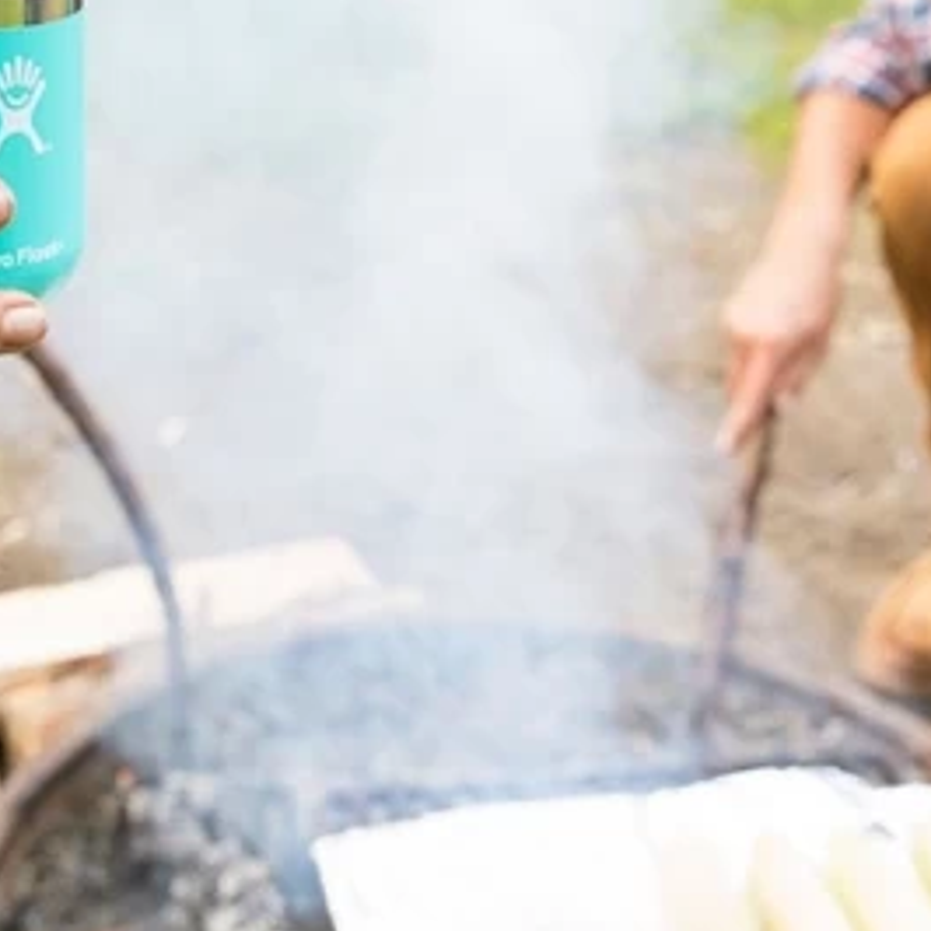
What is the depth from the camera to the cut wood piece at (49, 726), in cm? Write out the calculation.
Edge pixels: (0, 727), (111, 699)
Real size across the line of sight ≈ 13.5 cm
Size in pixels = √((111 − 0)² + (727 − 699)²) = 114 px
Focal length ≈ 2270 px
Depth = focal length × real size / size in pixels = 2270 × 13.5 / 114 = 268.8 cm
